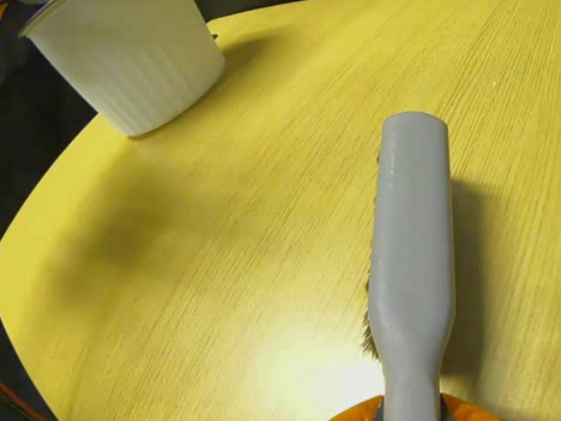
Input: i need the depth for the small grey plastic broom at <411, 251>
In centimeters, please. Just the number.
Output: 11.3
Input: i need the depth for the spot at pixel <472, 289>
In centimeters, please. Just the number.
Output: 14.3
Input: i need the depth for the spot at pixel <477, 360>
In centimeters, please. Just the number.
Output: 12.6
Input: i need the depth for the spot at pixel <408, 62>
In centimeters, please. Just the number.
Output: 24.8
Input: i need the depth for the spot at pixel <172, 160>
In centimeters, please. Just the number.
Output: 30.5
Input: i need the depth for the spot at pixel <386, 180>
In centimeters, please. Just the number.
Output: 12.9
